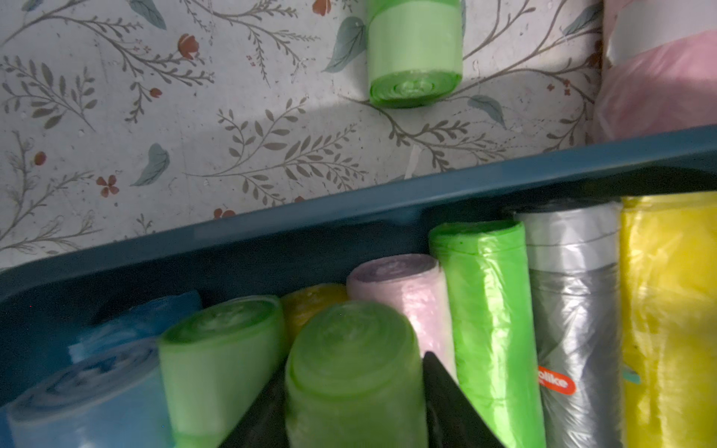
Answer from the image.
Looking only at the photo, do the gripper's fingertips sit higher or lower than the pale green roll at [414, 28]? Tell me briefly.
In the photo, the gripper's fingertips appear lower than the pale green roll at [414, 28].
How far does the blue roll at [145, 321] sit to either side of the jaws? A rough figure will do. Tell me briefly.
4 inches left or so.
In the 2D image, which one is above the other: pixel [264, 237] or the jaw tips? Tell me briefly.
In the 2D image, pixel [264, 237] is above the jaw tips.
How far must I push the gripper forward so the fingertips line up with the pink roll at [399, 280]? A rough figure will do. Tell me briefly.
Approx. 1 inch.
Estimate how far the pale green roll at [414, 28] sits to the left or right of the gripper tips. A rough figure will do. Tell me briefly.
Should be 1 inch right.
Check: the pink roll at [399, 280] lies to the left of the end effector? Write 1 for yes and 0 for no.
0
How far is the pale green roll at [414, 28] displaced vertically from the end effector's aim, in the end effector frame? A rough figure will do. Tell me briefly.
Target offset 4 inches up.
